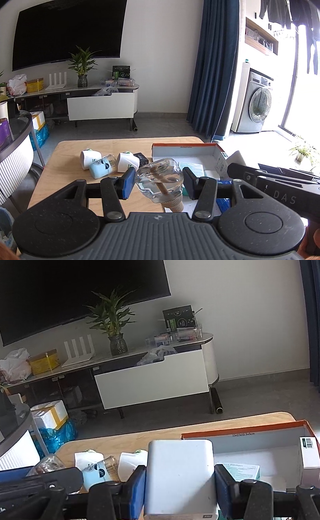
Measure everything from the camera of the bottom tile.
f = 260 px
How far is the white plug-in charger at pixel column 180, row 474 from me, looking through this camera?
~0.12 meters.

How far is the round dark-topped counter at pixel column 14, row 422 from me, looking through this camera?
~0.74 meters.

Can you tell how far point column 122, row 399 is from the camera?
~1.39 meters.

